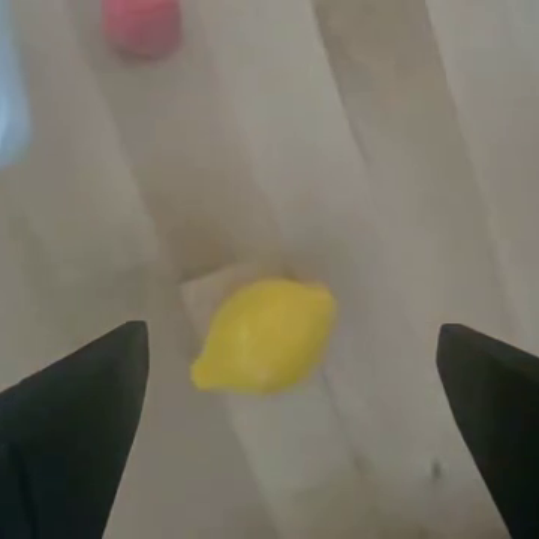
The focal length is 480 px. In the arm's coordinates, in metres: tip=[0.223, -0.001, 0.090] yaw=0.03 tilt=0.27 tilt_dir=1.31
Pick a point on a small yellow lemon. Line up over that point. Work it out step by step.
Small yellow lemon: at (265, 333)
Where the gripper would land: (270, 297)
Offset right in the picture ≈ -0.001 m
Offset up in the picture ≈ -0.013 m
Picture right, in the arm's axes = (cos(yaw), sin(yaw)) = (cos(0.03), sin(0.03)) = (1.000, 0.030)
Picture up, in the arm's axes = (-sin(yaw), cos(yaw)) = (-0.030, 1.000)
Move = offset right · picture right + offset up · picture up = -0.001 · (1.000, 0.030) + (-0.013) · (-0.030, 1.000) = (-0.001, -0.013) m
Target = tip + move = (0.223, -0.001) + (-0.001, -0.013) = (0.222, -0.014) m
Distance to move = √((-0.001)² + (-0.013)²) = 0.013 m
Lined up before the move (within 0.02 m)? 0.013 < 0.02, so yes
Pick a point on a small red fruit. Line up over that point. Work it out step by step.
Small red fruit: at (141, 26)
Where the gripper would land: (270, 297)
Offset right in the picture ≈ -0.048 m
Offset up in the picture ≈ 0.101 m
Picture right, in the arm's axes = (cos(yaw), sin(yaw)) = (cos(0.03), sin(0.03)) = (1.000, 0.030)
Picture up, in the arm's axes = (-sin(yaw), cos(yaw)) = (-0.030, 1.000)
Move = offset right · picture right + offset up · picture up = -0.048 · (1.000, 0.030) + 0.101 · (-0.030, 1.000) = (-0.051, 0.100) m
Target = tip + move = (0.223, -0.001) + (-0.051, 0.100) = (0.172, 0.099) m
Distance to move = √((-0.051)² + 0.100²) = 0.112 m
Lined up before the move (within 0.02 m)? 0.112 ≥ 0.02, so no
